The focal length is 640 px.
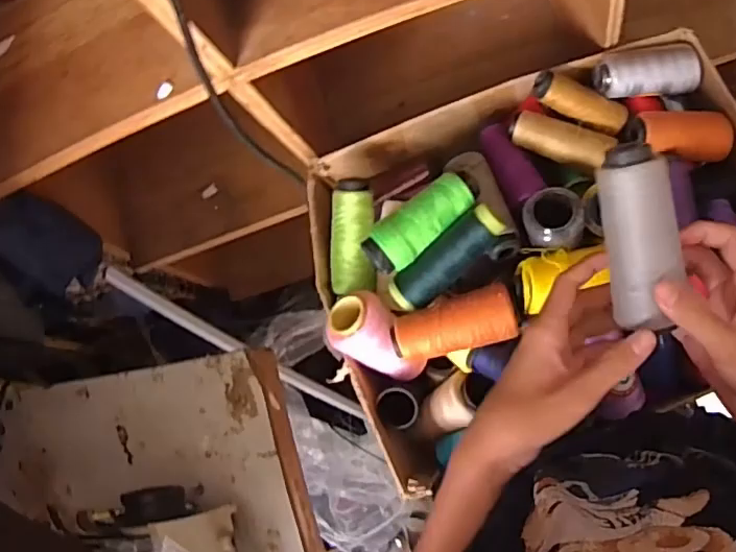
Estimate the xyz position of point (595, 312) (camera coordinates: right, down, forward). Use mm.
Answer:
(153, 28, 419)

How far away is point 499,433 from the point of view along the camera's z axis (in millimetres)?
366

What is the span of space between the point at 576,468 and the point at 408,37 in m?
0.612

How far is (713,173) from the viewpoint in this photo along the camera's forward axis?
59.7cm

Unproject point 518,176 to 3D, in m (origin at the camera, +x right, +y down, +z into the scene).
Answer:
(0.146, -0.096, 0.605)

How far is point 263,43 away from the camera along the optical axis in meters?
0.481

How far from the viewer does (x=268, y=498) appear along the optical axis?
0.700 m

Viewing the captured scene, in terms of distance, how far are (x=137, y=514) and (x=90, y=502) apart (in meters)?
0.171

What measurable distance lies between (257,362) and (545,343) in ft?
1.414

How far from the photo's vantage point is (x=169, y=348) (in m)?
1.131

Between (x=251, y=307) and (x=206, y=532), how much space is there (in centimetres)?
68.9

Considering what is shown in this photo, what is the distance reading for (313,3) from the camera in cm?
47.3

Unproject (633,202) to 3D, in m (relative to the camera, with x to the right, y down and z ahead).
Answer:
(0.152, -0.041, 0.345)

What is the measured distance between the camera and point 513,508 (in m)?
0.369

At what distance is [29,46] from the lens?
0.566 meters

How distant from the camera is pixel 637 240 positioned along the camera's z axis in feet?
1.139
